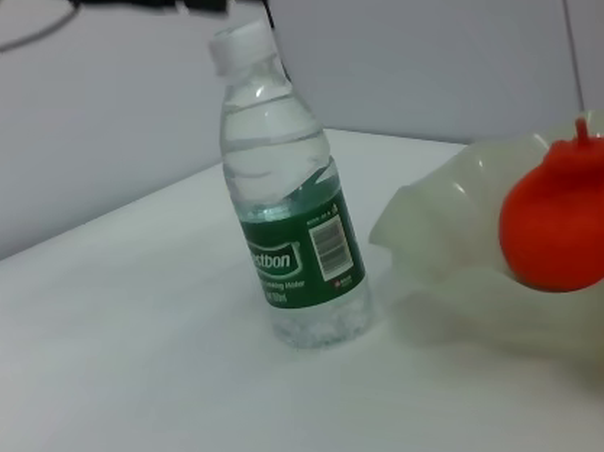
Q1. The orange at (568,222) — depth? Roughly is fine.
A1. 45cm

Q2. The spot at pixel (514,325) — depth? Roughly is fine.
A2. 44cm

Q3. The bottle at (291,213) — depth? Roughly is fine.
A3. 46cm

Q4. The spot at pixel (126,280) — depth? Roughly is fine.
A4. 70cm

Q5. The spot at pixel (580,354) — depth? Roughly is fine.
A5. 42cm

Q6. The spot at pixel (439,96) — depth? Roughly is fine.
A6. 76cm

